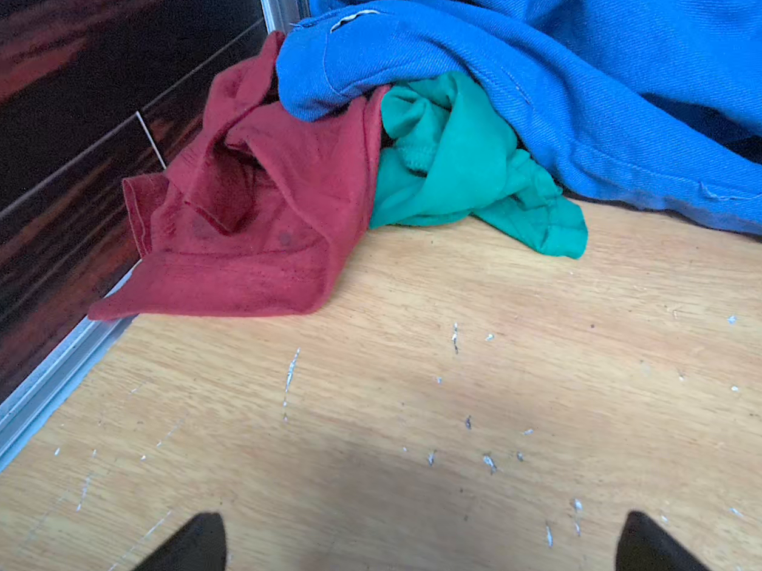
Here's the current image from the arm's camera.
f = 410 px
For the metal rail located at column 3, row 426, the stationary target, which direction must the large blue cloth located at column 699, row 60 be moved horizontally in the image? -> Left
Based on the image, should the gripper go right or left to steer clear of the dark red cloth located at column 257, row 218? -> Right
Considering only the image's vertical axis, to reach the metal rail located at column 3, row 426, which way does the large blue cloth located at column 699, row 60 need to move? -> Down
